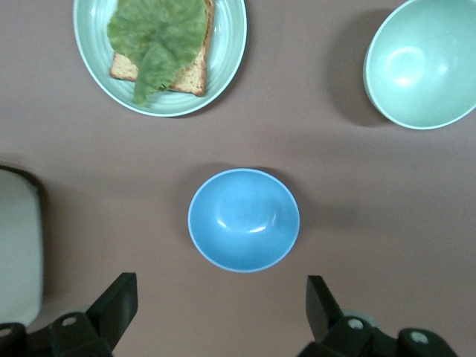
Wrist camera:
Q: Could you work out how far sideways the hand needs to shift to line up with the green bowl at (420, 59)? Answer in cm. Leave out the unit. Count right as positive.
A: 22.2
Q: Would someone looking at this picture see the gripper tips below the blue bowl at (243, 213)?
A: yes
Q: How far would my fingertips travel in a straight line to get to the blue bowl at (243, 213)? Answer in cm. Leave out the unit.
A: 23.3
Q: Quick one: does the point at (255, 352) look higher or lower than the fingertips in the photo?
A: lower
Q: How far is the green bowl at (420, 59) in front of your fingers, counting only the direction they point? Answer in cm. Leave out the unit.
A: 19.0
